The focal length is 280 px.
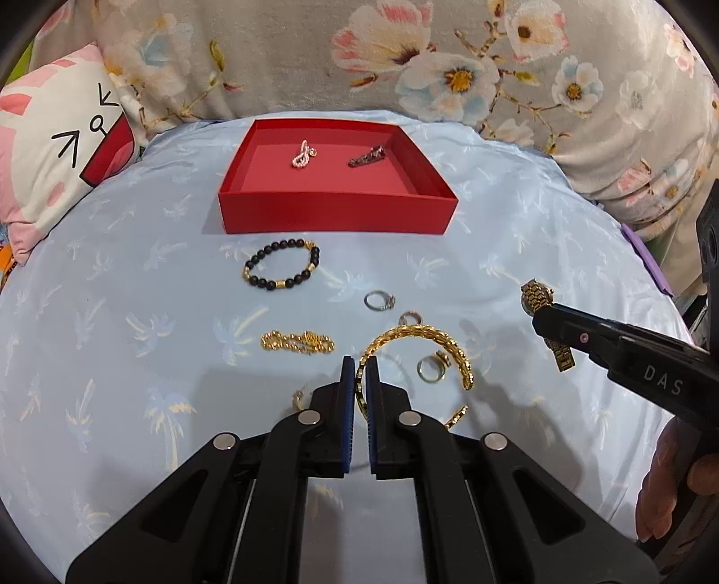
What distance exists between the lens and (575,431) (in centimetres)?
16.2

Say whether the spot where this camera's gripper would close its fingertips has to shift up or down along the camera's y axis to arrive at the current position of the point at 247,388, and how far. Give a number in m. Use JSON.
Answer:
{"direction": "down", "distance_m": 0.029}

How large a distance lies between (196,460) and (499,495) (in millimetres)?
71

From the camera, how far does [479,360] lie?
0.667 ft

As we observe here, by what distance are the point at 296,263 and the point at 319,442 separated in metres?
0.19

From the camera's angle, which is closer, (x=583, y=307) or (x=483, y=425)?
(x=483, y=425)

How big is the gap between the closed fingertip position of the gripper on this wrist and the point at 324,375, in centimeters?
5.8

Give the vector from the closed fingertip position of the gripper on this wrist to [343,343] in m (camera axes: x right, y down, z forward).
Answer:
(-0.011, 0.003, 0.067)

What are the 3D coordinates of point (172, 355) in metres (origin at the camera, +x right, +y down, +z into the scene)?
(-0.137, 0.046, 0.164)

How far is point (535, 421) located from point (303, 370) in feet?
0.61

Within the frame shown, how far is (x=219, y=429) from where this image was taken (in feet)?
0.46

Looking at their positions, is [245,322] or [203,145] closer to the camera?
[245,322]

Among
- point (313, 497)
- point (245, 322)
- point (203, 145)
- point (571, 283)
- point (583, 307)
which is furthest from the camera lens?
point (203, 145)

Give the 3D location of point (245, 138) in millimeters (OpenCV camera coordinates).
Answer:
(-153, -205, 307)

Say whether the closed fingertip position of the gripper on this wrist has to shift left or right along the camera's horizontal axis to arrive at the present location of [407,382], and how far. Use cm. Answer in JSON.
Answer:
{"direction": "right", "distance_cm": 3.4}

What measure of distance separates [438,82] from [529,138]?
0.29 m

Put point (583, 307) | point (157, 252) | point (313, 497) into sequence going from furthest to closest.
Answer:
point (583, 307)
point (157, 252)
point (313, 497)

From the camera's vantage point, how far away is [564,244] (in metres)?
0.36

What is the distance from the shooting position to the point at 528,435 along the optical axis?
0.528 feet

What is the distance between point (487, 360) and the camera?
204 mm

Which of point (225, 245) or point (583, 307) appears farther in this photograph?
point (583, 307)

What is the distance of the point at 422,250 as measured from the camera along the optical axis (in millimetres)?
281

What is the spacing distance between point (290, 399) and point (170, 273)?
0.16 meters

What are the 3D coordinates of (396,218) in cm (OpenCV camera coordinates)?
(3.8, -7.5, 27.7)

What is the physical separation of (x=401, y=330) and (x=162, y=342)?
0.573 ft

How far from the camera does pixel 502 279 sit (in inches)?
10.76

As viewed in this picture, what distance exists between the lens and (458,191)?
382 mm
